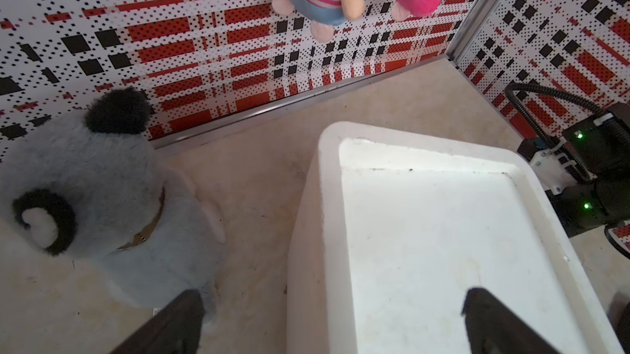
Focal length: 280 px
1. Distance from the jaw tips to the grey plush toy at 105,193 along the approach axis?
The approach depth from the fingertips to the grey plush toy at 105,193 is about 0.112 meters.
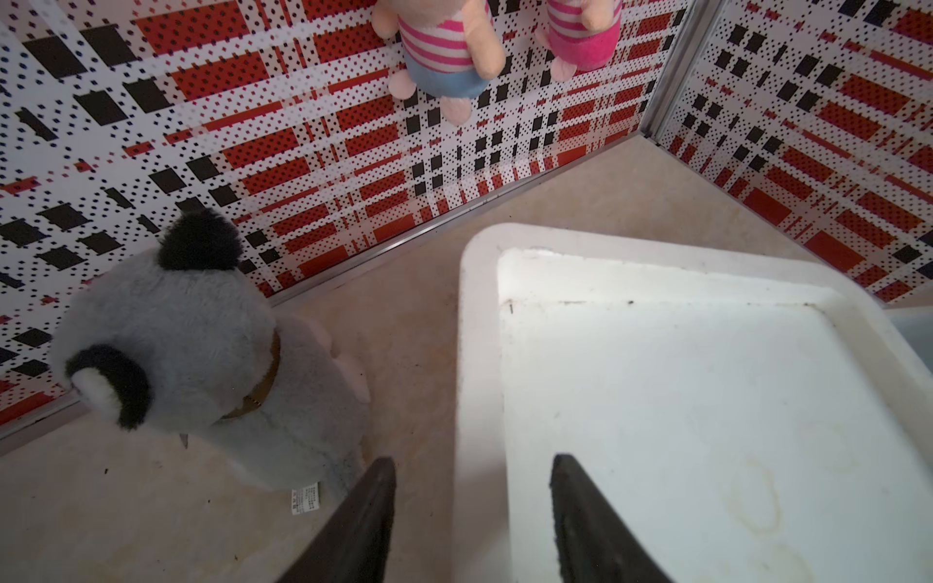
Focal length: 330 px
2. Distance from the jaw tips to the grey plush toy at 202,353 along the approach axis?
The approach depth from the fingertips to the grey plush toy at 202,353 is about 0.100 meters.
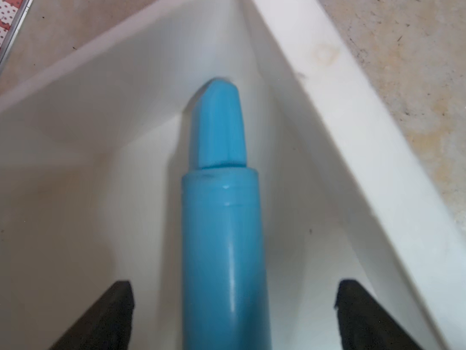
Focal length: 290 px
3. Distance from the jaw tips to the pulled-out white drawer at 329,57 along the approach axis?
The approach depth from the fingertips to the pulled-out white drawer at 329,57 is about 0.010 meters.
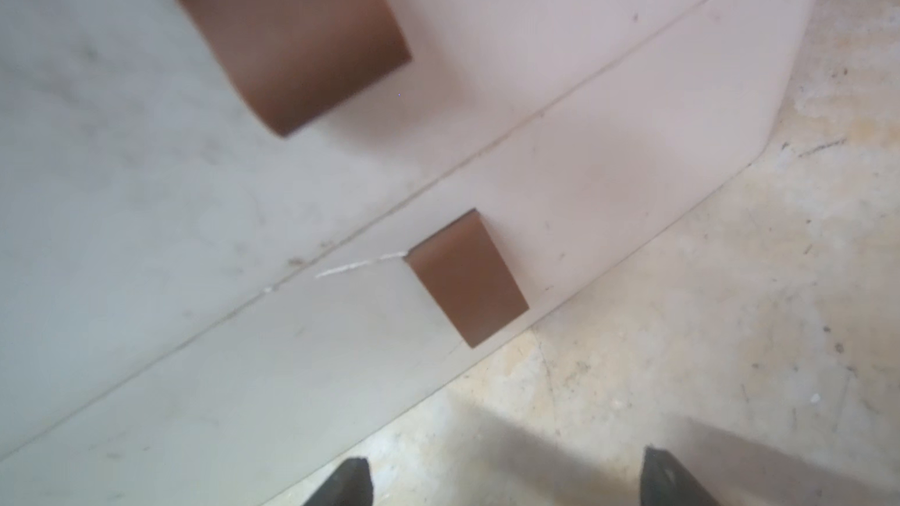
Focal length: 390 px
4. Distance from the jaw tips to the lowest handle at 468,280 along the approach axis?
The approach depth from the fingertips to the lowest handle at 468,280 is about 0.024 meters.
